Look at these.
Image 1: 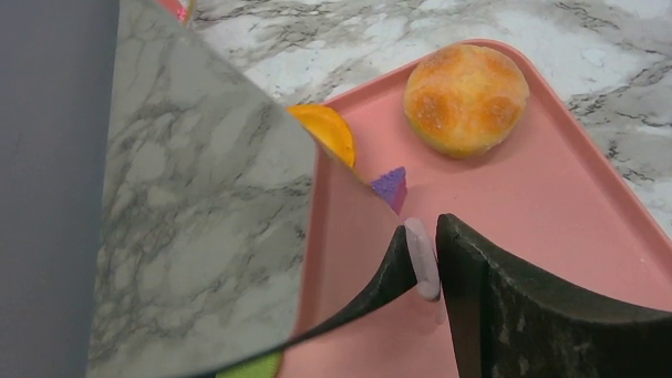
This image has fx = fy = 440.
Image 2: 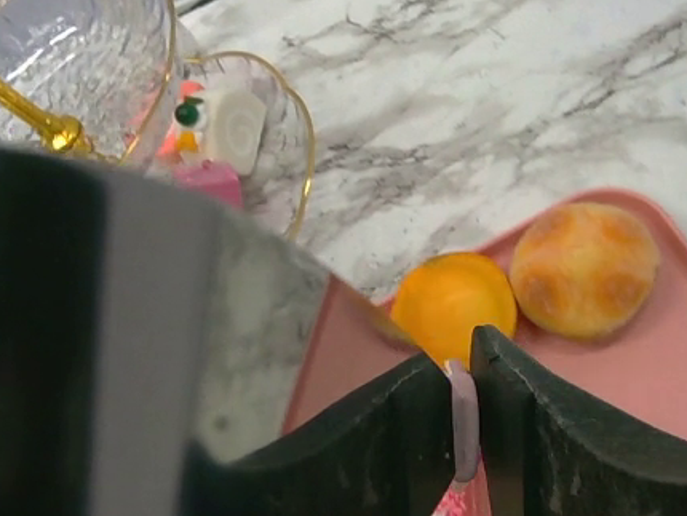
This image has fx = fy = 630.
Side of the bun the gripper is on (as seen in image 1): left
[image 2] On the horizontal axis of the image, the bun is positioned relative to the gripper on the right.
